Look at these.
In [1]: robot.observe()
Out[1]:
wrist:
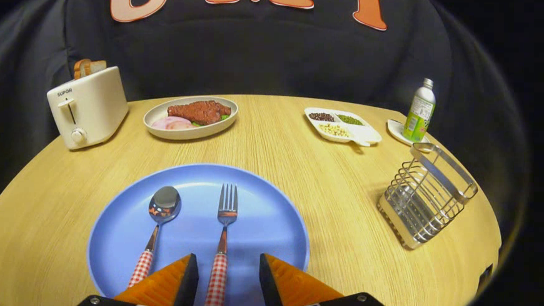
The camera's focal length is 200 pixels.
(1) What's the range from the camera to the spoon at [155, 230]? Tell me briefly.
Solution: Its depth is about 16.1cm.
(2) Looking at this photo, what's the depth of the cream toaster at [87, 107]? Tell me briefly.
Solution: It's roughly 25.9cm from the lens.
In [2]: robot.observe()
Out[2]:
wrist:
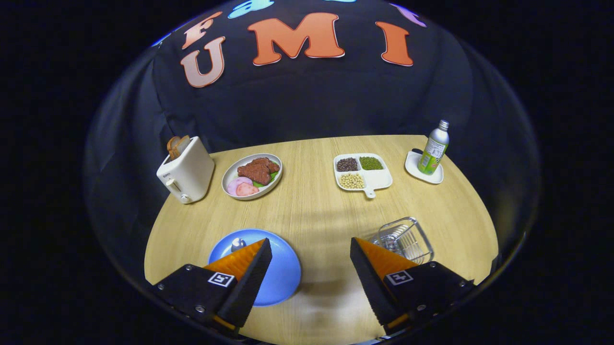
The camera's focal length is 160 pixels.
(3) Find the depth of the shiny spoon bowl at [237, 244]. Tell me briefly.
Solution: Roughly 29.1cm.
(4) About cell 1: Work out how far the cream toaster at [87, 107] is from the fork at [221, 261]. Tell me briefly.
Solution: 38.3cm
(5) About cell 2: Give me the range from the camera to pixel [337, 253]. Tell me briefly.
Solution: Depth: 27.5cm.
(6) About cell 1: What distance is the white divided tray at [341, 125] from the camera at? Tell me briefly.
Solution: Its depth is about 43.0cm.
